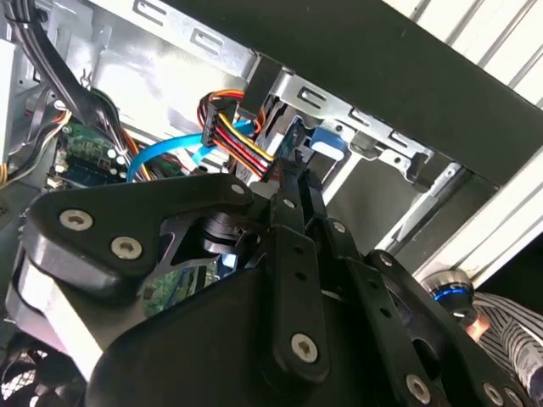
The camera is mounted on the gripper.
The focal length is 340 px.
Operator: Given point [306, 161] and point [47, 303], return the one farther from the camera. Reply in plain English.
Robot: Point [306, 161] is the more distant one.
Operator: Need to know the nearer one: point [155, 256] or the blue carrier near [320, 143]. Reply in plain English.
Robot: It looks like point [155, 256] is nearer.
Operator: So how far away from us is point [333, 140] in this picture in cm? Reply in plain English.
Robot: That's 16.0cm.
